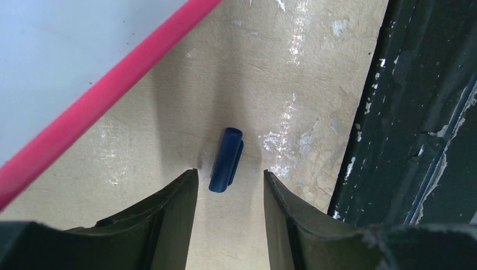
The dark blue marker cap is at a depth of 14.6 centimeters.
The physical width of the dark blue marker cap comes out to 1.4 centimeters.
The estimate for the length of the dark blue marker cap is 4.2 centimeters.
